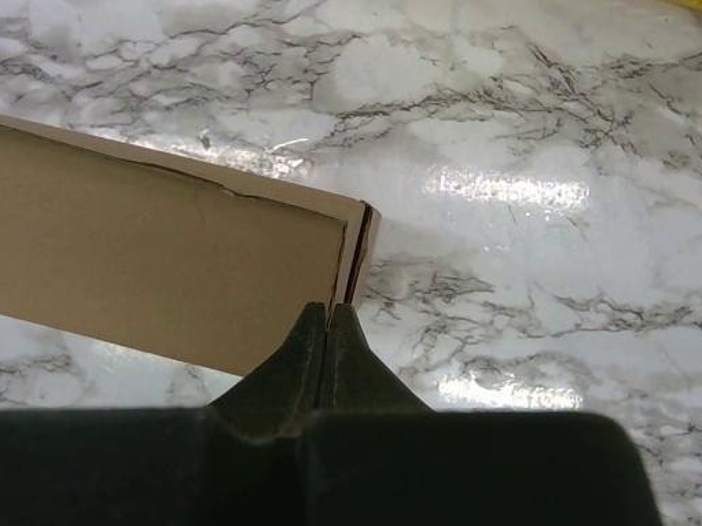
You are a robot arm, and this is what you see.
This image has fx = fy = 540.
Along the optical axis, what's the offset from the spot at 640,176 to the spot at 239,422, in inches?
-10.2
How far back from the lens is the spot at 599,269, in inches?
13.3
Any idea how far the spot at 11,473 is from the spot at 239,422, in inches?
1.7
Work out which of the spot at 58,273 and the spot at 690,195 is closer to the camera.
spot at 58,273
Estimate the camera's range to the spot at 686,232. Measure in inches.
13.1
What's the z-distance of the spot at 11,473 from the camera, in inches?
1.3
